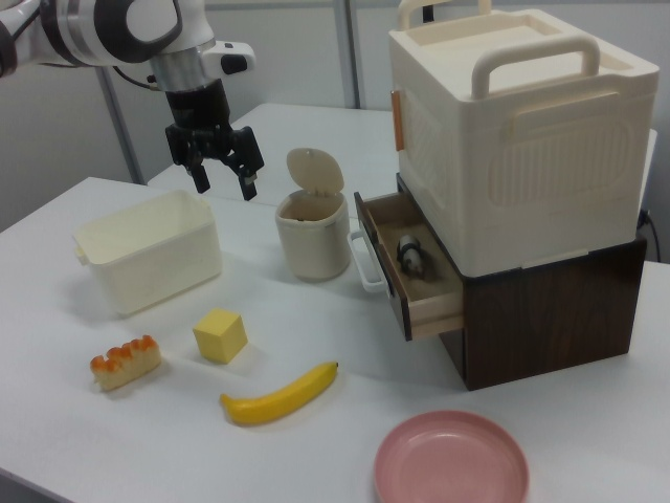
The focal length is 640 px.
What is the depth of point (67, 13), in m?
0.690
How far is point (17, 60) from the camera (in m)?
0.708
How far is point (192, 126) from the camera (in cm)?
82.8
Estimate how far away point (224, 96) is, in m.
0.842
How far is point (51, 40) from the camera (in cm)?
71.9
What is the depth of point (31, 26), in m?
0.719
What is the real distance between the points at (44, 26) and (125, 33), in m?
0.109
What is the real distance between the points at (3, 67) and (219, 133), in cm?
26.0
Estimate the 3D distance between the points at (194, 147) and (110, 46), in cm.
21.0
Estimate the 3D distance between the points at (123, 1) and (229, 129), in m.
0.222
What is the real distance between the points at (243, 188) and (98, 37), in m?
0.275
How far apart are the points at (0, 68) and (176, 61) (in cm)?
19.3
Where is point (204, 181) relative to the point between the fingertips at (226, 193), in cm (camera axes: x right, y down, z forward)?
-3.6, -1.9, 1.9
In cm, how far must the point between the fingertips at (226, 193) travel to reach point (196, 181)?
4.9
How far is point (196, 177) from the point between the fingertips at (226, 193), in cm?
5.1
